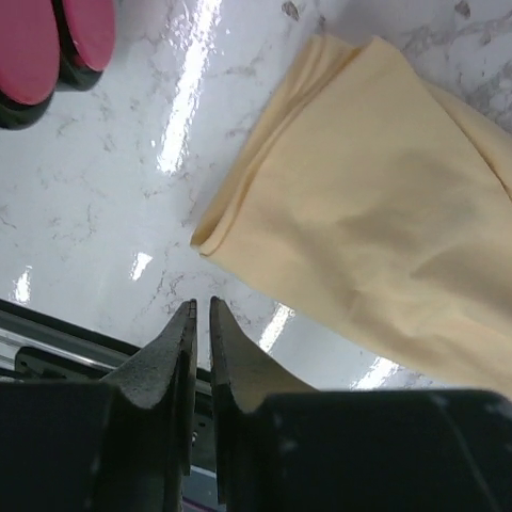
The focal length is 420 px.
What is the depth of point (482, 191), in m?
0.24
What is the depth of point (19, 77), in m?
0.14
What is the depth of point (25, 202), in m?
0.30
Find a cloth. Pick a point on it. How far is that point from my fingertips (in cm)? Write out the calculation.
Where the fingertips would meet: at (202, 310), depth ≈ 14.9 cm
Cloth: at (377, 207), depth ≈ 25.5 cm
Ahead = object depth - fingertip depth = 25.5 - 14.9 = 10.6 cm
Right of the fingertips ≈ 10.6 cm
Down from the fingertips ≈ -4.9 cm
Total distance = sqrt(ahead^2 + right^2 + down^2) = sqrt(10.6^2 + 10.6^2 + (-4.9)^2) = 15.8 cm
